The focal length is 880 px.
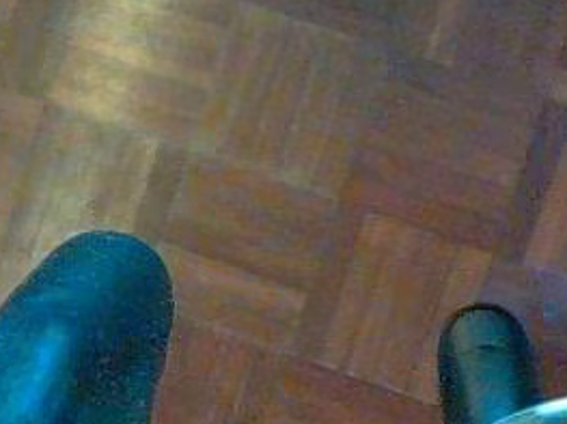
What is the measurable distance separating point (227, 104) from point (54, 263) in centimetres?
59.5

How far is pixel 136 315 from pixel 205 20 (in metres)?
0.61

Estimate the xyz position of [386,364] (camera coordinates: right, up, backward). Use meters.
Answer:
(0.078, -0.117, -0.661)

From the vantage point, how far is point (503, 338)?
0.63m

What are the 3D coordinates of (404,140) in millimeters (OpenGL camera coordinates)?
(91, 53, -657)

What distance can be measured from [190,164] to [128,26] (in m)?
0.12

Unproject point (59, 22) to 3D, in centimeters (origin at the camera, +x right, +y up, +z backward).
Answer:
(-17.4, 14.7, -70.4)

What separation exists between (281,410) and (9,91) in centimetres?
32.8

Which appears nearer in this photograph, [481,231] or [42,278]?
[42,278]

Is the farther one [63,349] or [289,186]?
[289,186]

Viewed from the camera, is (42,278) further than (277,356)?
No

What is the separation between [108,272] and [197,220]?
598 mm

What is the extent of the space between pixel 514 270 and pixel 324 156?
167 millimetres

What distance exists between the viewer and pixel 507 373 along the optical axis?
597 mm

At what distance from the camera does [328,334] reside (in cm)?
67.0

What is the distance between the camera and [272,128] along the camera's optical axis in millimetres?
675

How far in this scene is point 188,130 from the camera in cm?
68.6

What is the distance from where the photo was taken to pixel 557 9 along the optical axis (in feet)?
2.08

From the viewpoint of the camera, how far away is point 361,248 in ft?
2.18

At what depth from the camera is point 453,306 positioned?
2.141 feet

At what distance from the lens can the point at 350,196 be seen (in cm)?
66.7
